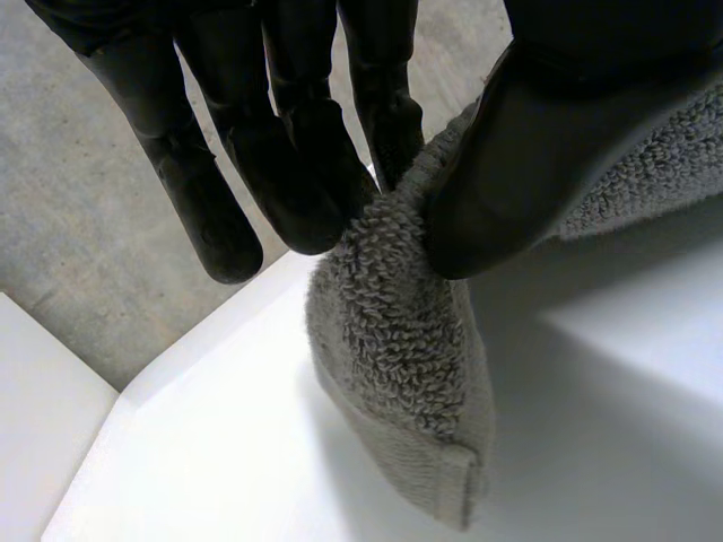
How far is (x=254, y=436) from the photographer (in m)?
0.260

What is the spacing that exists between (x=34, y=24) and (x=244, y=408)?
18.26 inches

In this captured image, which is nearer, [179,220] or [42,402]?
[42,402]

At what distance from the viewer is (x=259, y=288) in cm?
51.6

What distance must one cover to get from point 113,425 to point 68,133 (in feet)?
1.046

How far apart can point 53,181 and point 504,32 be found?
0.585 meters

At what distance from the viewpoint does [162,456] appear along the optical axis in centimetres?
31.7

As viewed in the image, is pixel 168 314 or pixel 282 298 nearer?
pixel 282 298

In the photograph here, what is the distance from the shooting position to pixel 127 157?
504 mm

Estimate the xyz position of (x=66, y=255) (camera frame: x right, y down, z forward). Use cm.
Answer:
(-34.4, -2.2, 51.0)

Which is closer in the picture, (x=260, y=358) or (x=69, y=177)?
(x=260, y=358)

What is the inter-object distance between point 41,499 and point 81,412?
0.121 metres

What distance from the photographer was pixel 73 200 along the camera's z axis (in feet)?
1.640

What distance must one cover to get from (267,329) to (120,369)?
0.282 meters

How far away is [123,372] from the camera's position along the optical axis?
554 millimetres

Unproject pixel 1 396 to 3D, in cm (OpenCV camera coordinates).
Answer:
(-32.4, 11.0, 39.5)

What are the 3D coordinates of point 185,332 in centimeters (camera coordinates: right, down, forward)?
(-22.5, 7.4, 56.2)

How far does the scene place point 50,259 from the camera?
0.507 metres

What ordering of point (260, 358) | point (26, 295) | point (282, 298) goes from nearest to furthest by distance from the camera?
point (260, 358), point (282, 298), point (26, 295)

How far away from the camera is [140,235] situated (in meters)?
0.526

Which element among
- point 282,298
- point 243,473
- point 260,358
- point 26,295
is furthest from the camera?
point 26,295

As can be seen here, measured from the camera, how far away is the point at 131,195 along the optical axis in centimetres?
51.4

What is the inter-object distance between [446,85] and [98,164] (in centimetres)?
43.5
